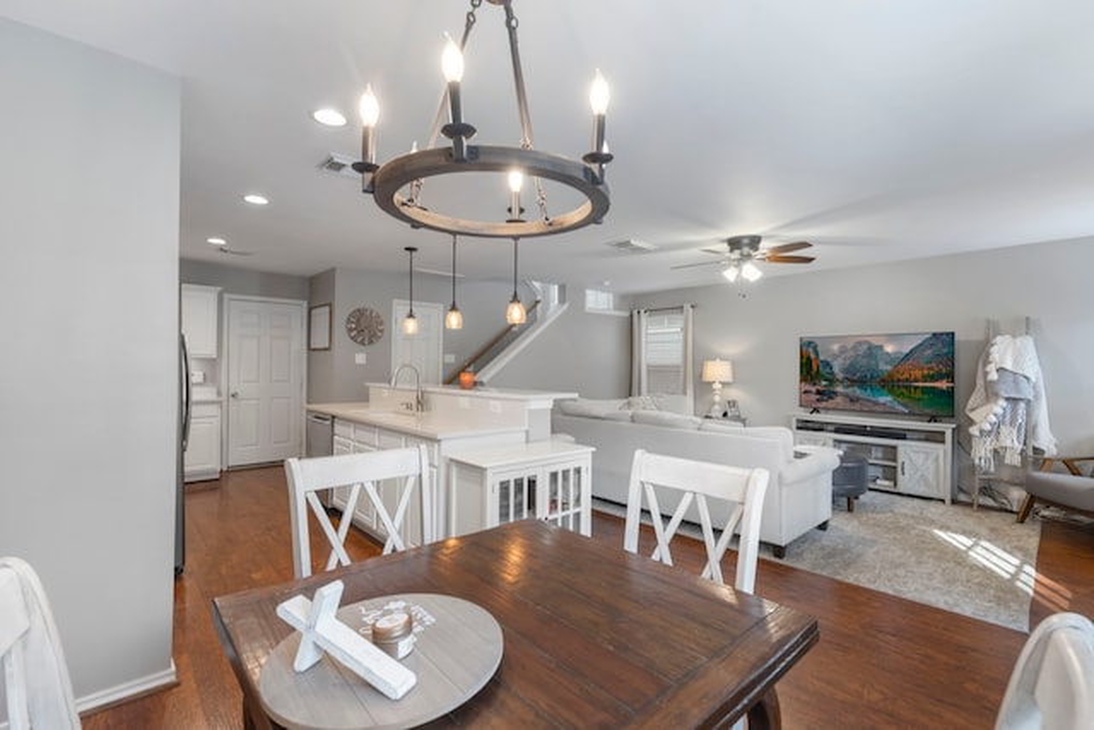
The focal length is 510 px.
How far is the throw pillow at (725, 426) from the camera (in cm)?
402.9
